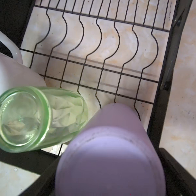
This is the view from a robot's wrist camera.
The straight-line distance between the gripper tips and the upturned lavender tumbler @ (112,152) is forty millimetres.
